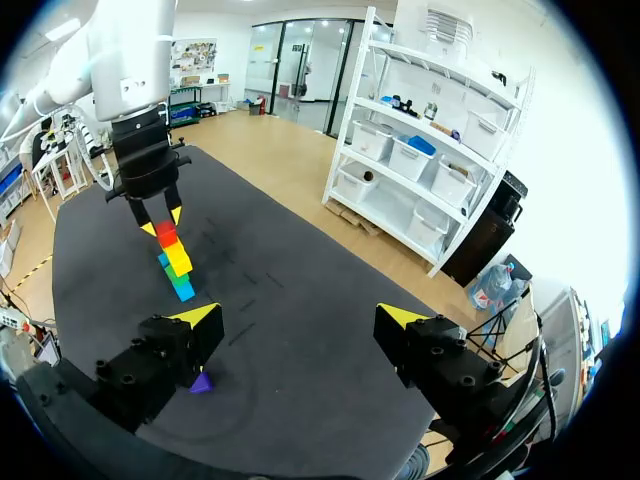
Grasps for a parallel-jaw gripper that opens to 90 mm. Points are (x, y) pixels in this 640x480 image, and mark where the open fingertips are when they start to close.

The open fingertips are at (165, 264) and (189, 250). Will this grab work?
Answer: Yes

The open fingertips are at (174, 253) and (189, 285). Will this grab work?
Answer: No

